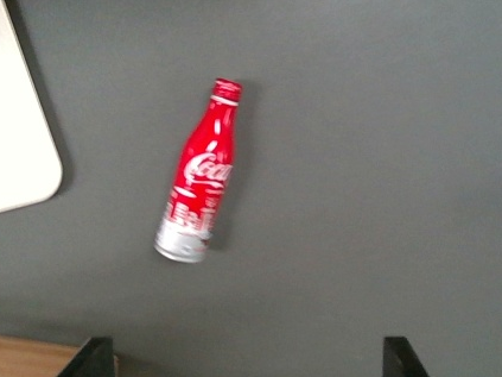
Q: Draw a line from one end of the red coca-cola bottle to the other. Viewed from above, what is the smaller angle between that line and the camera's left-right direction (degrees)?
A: 72
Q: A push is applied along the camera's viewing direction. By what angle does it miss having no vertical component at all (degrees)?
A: 79
